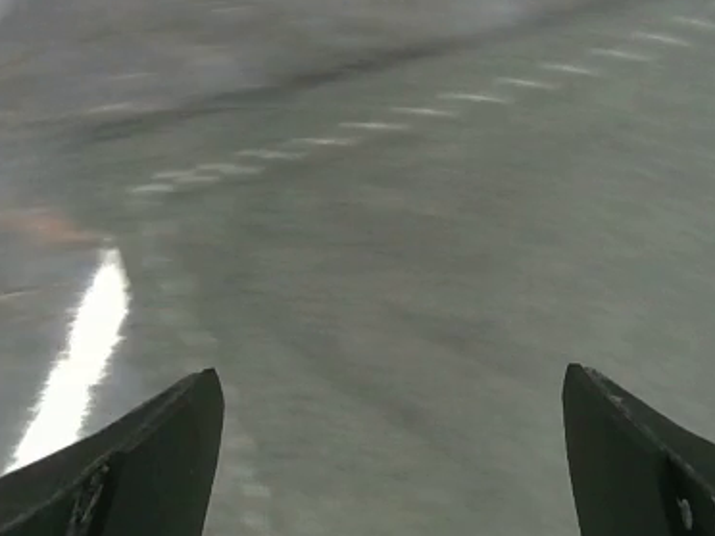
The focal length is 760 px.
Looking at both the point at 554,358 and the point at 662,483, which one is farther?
the point at 554,358

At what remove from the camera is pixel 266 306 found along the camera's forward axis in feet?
0.986

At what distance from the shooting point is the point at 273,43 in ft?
0.967

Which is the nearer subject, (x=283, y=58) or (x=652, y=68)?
(x=283, y=58)

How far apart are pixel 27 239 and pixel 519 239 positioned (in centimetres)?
19.3

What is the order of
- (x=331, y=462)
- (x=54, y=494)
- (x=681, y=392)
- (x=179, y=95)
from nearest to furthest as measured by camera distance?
1. (x=54, y=494)
2. (x=179, y=95)
3. (x=331, y=462)
4. (x=681, y=392)

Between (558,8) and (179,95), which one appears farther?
(558,8)

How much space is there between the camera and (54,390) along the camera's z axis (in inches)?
11.31

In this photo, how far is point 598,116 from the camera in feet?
1.060

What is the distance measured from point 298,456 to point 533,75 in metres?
0.186

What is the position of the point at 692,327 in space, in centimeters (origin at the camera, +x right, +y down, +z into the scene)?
(15.5, 2.7, 33.9)

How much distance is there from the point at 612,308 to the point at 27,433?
0.245 meters

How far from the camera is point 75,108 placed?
11.12 inches

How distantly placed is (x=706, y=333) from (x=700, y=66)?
0.122 metres

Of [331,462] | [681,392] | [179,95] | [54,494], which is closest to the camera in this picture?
[54,494]

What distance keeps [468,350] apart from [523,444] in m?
0.051

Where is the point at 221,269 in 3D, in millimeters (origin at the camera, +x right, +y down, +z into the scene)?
(-52, 1, 296)

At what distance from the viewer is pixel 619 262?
0.330 metres

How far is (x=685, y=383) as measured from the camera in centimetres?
34.0

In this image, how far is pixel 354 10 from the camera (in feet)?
0.984

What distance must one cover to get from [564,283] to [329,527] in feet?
0.473

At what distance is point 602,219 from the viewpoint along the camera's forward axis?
0.327 meters

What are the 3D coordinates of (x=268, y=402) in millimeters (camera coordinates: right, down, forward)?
(-36, 54, 303)
